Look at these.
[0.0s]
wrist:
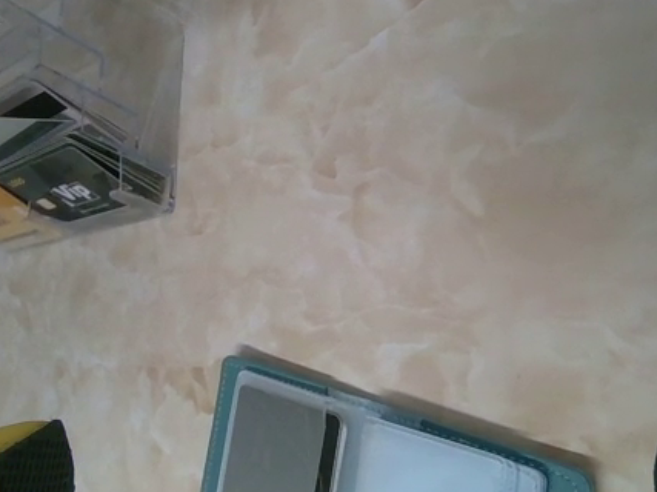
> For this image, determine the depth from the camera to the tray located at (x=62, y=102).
The depth is 11.4in.
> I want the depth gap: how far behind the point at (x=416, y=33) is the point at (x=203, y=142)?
Looks like 3.1in.
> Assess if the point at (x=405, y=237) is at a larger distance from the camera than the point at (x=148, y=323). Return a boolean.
False
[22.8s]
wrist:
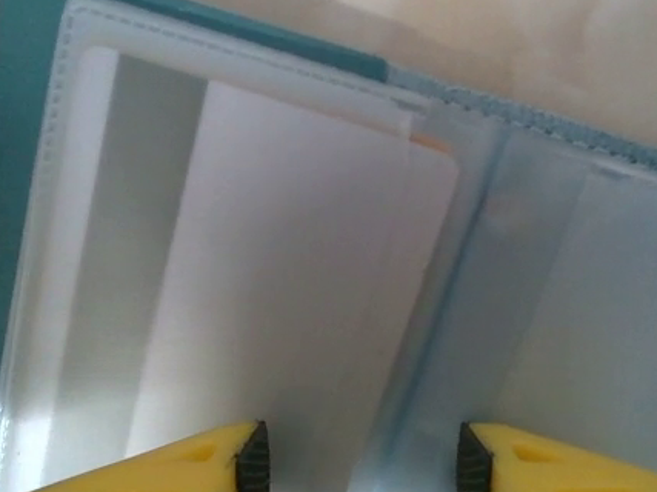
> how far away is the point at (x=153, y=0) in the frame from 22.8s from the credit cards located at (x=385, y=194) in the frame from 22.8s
approx 1.8in
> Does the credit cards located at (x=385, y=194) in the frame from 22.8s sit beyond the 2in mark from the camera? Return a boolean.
True
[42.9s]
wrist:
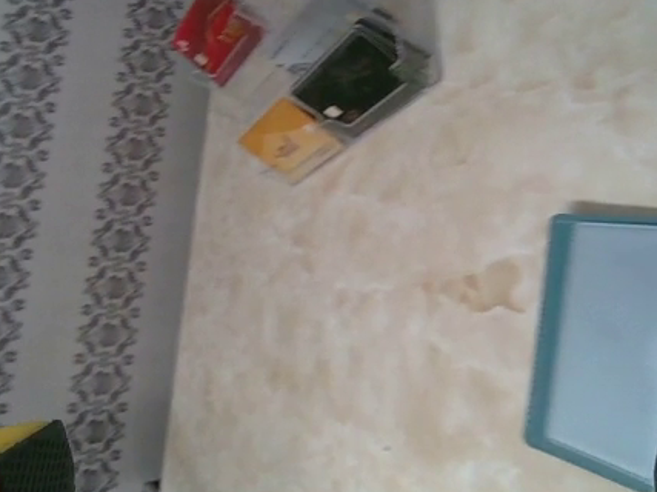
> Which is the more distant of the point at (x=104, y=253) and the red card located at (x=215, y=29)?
The point at (x=104, y=253) is the farther one.
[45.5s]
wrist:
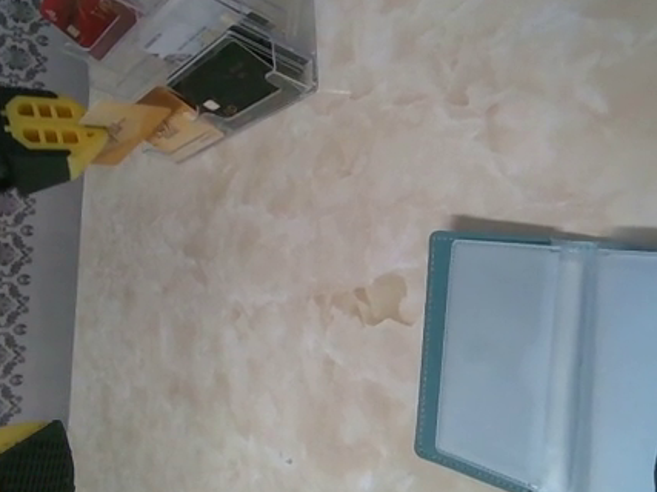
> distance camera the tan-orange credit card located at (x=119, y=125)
About 16.6in.
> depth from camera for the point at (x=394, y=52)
The camera is 12.6in from the point at (x=394, y=52).
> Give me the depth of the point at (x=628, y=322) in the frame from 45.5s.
Around 8.2in.
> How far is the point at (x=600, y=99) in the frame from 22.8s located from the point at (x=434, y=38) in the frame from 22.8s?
That's roughly 1.0in.
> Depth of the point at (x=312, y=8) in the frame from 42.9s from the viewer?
Roughly 14.3in.
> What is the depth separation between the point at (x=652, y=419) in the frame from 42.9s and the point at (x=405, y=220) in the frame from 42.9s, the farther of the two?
6.4in behind.
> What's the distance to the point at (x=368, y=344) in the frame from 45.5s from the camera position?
The depth is 12.8in.
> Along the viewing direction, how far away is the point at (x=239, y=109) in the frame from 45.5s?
It's about 16.1in away.
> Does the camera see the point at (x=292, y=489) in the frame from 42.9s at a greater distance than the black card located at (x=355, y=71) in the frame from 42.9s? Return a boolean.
True
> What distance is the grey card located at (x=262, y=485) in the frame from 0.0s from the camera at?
The camera is 9.5in from the grey card located at (x=262, y=485) in the frame from 0.0s.
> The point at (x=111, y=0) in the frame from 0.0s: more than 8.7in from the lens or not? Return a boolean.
True
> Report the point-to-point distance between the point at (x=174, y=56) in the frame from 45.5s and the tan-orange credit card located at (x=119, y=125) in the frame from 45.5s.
About 2.6in.
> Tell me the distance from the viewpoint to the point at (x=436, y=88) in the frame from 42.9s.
Its depth is about 14.6in.
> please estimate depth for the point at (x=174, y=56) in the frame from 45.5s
Approximately 15.3in.
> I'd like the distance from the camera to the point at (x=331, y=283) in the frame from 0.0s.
I'd estimate 9.6in.
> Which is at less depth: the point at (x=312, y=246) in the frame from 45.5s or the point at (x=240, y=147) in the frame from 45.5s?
Going with the point at (x=312, y=246) in the frame from 45.5s.
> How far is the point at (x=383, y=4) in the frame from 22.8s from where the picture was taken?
About 3.4in.
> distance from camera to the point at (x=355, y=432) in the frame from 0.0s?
Close to 8.6in.
